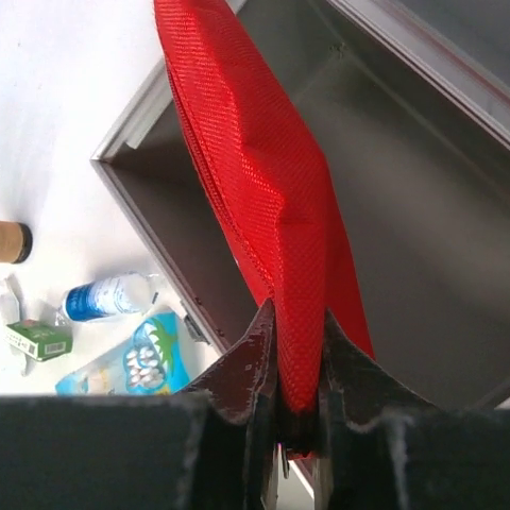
Prompt: The small green box at (34, 337) width? Answer in a sentence.
Response: The width of the small green box at (34, 337) is 1.3 in.

Prompt: Depth reading at the small green box at (34, 337)? Answer in a sentence.
Response: From the lens, the small green box at (34, 337) is about 16.9 in away.

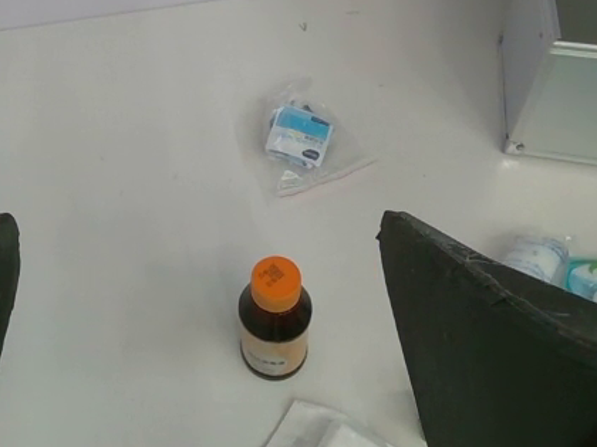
Prompt: The orange cap at (276, 283) width? Answer in a sentence.
Response: The width of the orange cap at (276, 283) is 1.1 in.

Prompt: Depth reading at the orange cap at (276, 283)? Answer in a sentence.
Response: From the lens, the orange cap at (276, 283) is about 13.5 in away.

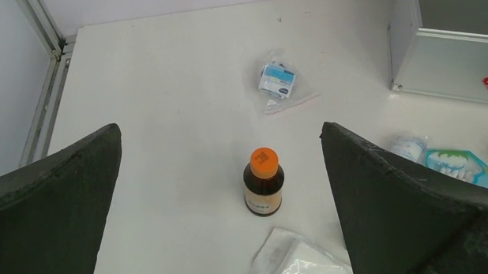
Prompt: Depth reading at the orange cap at (264, 162)? Answer in a sentence.
Response: From the lens, the orange cap at (264, 162) is about 13.5 in away.

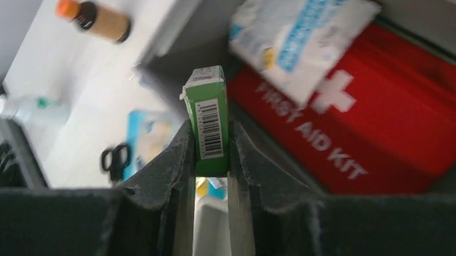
Prompt: Depth reading at the red fabric first-aid pouch at (381, 134)? Answer in a sentence.
Response: From the lens, the red fabric first-aid pouch at (381, 134) is about 9.1 in away.

